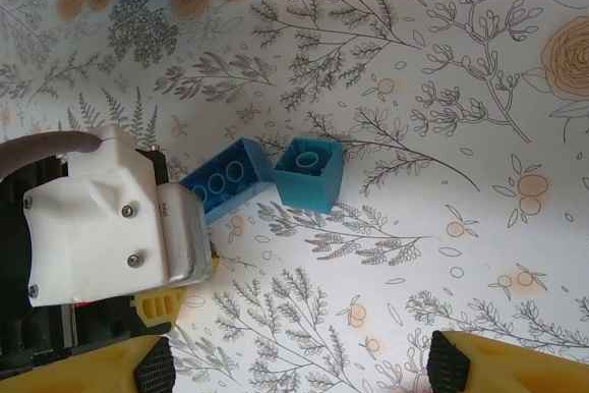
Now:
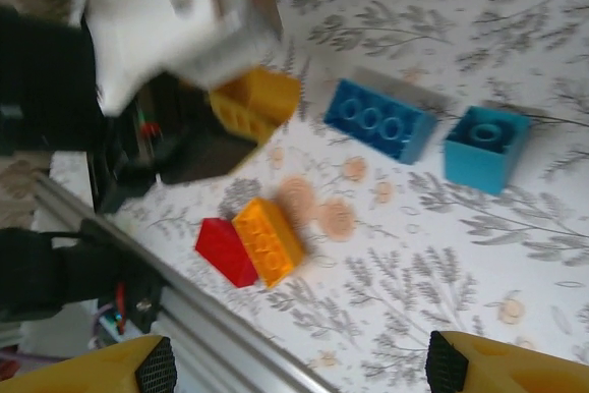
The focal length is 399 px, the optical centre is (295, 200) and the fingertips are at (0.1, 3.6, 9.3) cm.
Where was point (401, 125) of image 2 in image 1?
[243, 166]
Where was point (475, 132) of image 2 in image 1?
[299, 160]
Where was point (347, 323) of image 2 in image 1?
[223, 359]
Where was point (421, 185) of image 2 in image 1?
[268, 214]
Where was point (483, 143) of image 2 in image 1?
[306, 168]
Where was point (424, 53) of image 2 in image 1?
[255, 95]
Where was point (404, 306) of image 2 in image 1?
[271, 331]
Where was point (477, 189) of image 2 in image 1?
[313, 210]
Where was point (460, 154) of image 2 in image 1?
[289, 181]
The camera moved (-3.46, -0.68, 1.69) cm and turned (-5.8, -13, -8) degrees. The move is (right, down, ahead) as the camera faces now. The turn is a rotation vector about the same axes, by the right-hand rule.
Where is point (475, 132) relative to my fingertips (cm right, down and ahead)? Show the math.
In image 1: (299, 160)
Lens distortion: small
With the camera's turn undone = (299, 160) rotated by (5.8, 13, 8) degrees = (401, 124)
Shift in x = 401 − 475 = -74 px
Pixels from centre = 401 − 295 = 106 px
Depth = (focal length × move right − pixels from centre × move ahead) / shift = (399 × (-3.46) − 106 × 1.69) / (-74) = (-1380.54 − 179.14) / (-74) = -1559.68 / (-74) = 21.1 cm
Right of the camera = (x − centre x) × depth / focal length = (475 − 295) × 21.1 / 399 = 9.5 cm
Down from the camera = (y − centre y) × depth / focal length = (132 − 200) × 21.1 / 399 = -3.6 cm
From the fingertips = (right, down, depth) − fingertips = (9.5, -3.6, 21.1) − (0.1, 3.6, 9.3) = (9.4, -7.2, 11.8) cm
Between the fingers? no
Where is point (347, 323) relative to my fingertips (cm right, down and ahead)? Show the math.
In image 1: (223, 359)
Lens distortion: small
With the camera's turn undone = (223, 359) rotated by (5.8, 13, 8) degrees = (297, 307)
Shift in x = 297 − 347 = -50 px
Pixels from centre = 297 − 295 = 2 px
Depth = (focal length × move right − pixels from centre × move ahead) / shift = (399 × (-3.46) − 2 × 1.69) / (-50) = (-1380.54 − 3.38) / (-50) = -1383.92 / (-50) = 27.7 cm
Right of the camera = (x − centre x) × depth / focal length = (347 − 295) × 27.7 / 399 = 3.6 cm
Down from the camera = (y − centre y) × depth / focal length = (323 − 200) × 27.7 / 399 = 8.5 cm
From the fingertips = (right, down, depth) − fingertips = (3.6, 8.5, 27.7) − (0.1, 3.6, 9.3) = (3.5, 4.9, 18.4) cm
Between the fingers? no
